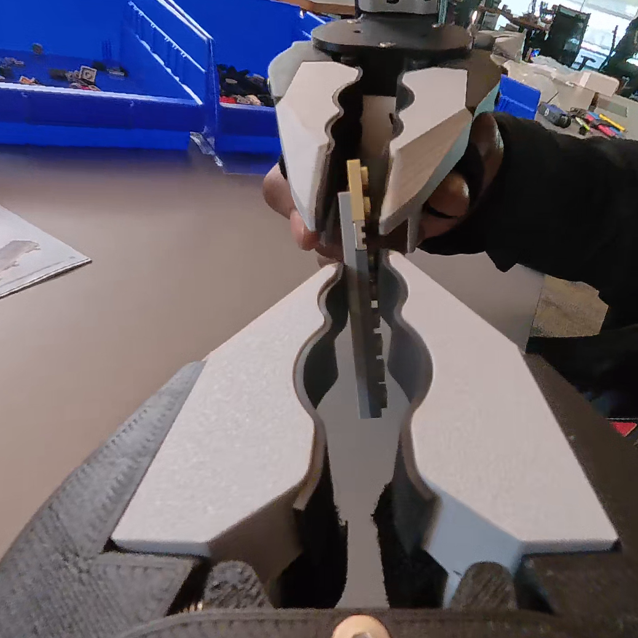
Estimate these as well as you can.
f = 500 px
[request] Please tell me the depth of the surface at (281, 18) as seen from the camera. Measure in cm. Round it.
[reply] 69 centimetres.
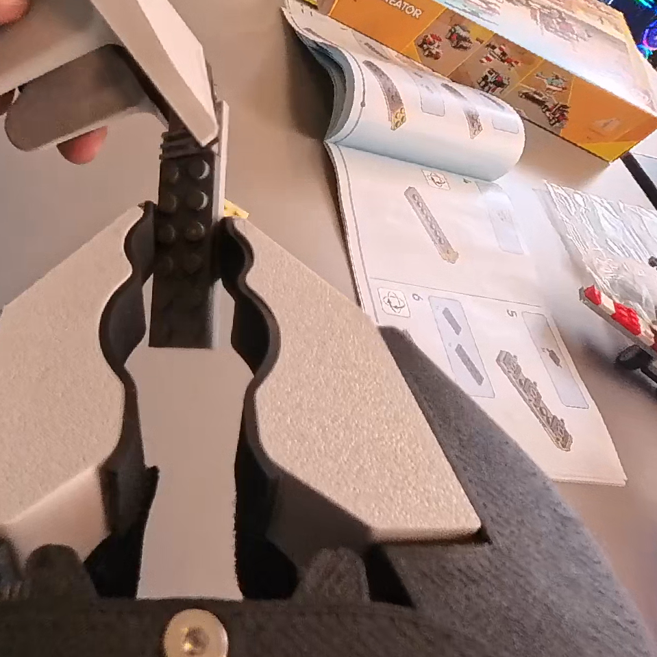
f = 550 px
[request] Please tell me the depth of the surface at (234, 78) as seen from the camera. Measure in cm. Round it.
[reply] 33 centimetres.
